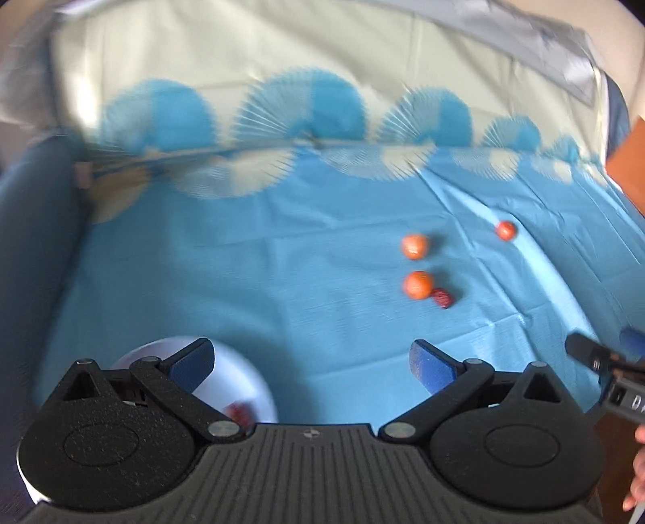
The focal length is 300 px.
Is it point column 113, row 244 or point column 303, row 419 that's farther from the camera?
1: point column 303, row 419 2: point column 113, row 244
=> 2
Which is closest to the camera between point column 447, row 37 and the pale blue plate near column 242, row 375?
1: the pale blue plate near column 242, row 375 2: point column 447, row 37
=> 1
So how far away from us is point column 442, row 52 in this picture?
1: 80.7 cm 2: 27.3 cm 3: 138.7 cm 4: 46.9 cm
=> 4
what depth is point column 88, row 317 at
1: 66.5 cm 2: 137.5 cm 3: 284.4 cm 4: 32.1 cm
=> 4
